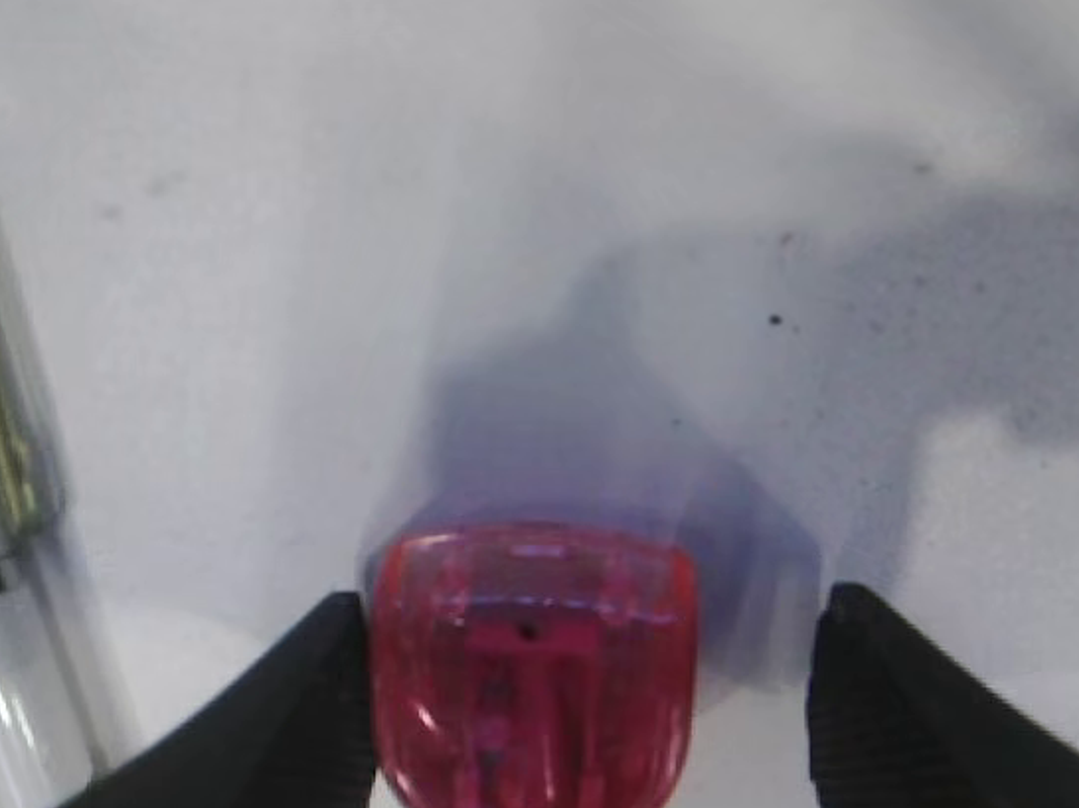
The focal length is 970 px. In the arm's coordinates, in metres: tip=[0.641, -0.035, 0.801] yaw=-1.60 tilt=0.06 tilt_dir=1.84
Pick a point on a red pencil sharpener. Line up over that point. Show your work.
Red pencil sharpener: at (534, 698)
Going straight down, the gripper lands at: (585, 615)
Offset right in the picture ~ -0.006 m
Offset up in the picture ~ -0.001 m
Picture right, in the arm's axes = (cos(yaw), sin(yaw)) = (cos(-1.60), sin(-1.60)) = (-0.029, -1.000)
Picture up, in the arm's axes = (-sin(yaw), cos(yaw)) = (1.000, -0.029)
Move = offset right * picture right + offset up * picture up = -0.006 * (-0.029, -1.000) + (-0.001) * (1.000, -0.029) = (-0.001, 0.006) m
Goal = tip + move = (0.641, -0.035) + (-0.001, 0.006) = (0.640, -0.029) m
Length of the move = sqrt((-0.001)**2 + 0.006**2) = 0.006 m
Already lined up (within 0.02 m)? 0.006 < 0.02, so yes
